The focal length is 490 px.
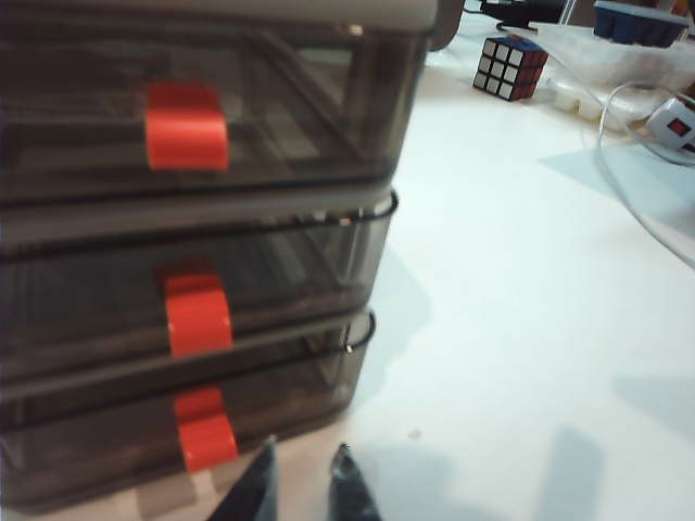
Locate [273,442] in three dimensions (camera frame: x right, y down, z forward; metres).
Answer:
(-0.029, 0.063, 0.174)

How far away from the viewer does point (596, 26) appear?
23.05 inches

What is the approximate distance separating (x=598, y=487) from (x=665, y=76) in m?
0.55

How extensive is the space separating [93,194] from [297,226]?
55 mm

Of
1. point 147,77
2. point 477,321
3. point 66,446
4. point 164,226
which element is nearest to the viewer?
point 147,77

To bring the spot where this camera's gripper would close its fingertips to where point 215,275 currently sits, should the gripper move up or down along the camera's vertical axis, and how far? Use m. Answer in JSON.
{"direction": "up", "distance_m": 0.034}

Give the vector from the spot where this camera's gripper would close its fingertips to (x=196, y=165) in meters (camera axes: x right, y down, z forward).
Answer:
(-0.024, -0.058, 0.007)

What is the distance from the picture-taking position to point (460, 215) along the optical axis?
0.37 metres

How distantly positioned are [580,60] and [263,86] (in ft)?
1.83

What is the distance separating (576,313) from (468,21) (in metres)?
0.93

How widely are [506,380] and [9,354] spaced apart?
20.1cm

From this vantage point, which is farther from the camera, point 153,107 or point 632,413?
point 632,413

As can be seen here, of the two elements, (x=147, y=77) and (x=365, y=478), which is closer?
(x=147, y=77)

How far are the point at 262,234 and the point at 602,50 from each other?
54.7cm

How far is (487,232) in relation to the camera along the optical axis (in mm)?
352

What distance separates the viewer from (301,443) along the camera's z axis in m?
0.20

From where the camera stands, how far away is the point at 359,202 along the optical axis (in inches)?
5.79

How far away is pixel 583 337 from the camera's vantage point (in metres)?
0.28

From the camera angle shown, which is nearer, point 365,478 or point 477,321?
point 365,478

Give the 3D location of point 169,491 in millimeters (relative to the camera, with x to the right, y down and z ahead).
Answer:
(-65, 80, 173)

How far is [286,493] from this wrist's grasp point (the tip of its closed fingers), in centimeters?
9.7

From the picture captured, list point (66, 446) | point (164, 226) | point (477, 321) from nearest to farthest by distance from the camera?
point (164, 226) → point (66, 446) → point (477, 321)

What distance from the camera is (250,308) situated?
15.5 cm

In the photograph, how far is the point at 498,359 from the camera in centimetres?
25.1

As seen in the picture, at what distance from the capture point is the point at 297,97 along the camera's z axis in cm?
12.1

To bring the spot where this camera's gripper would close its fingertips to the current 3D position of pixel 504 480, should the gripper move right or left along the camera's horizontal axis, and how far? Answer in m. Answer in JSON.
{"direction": "right", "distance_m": 0.068}

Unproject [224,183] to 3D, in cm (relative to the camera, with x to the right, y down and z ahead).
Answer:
(-3.4, -2.0, 12.6)
